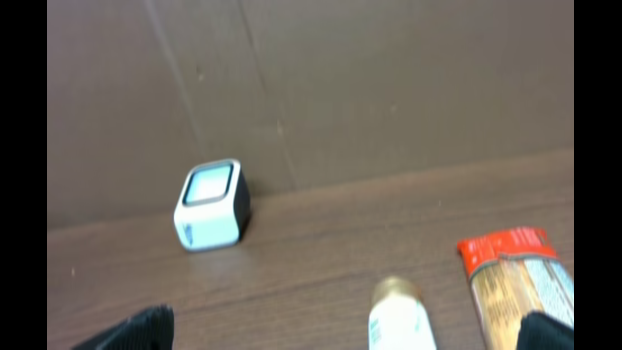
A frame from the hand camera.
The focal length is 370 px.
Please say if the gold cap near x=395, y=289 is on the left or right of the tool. right
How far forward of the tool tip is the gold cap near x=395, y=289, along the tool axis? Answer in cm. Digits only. 16.4
